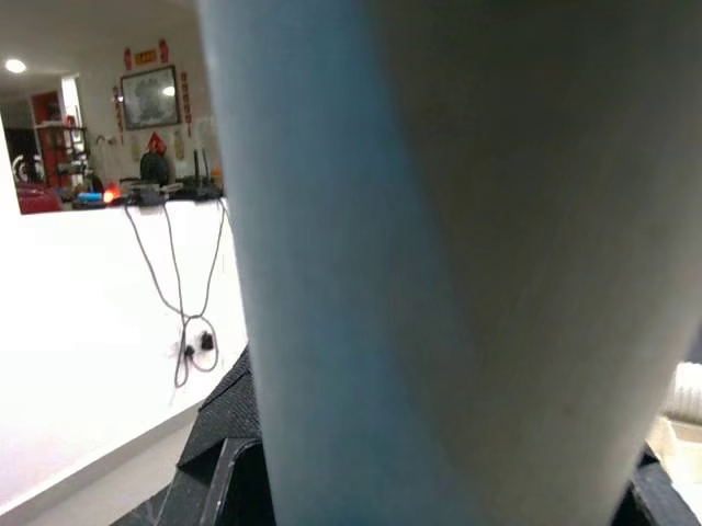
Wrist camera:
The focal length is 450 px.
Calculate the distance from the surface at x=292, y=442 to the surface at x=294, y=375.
1.2 cm

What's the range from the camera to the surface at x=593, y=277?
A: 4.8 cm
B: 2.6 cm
A

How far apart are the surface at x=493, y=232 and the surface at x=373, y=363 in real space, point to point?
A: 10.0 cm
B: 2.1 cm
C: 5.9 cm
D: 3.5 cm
B

